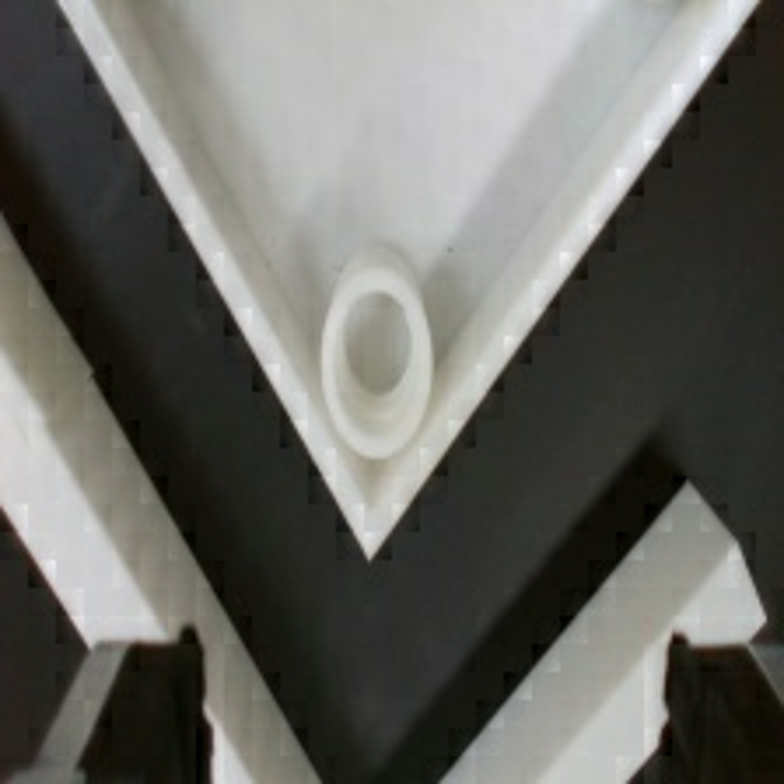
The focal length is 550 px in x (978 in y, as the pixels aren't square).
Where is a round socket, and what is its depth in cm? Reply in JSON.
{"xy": [376, 351], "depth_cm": 18.6}
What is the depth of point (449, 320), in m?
0.185
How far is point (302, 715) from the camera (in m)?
0.207
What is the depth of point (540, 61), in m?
0.173
